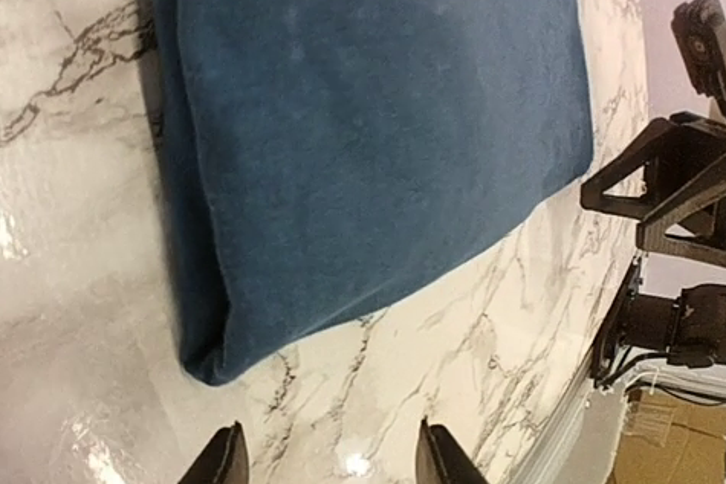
1. Am I, at my fingertips, closer than 5.4 centimetres to the blue cloth @ (x=376, y=100)?
1: No
2: Yes
1
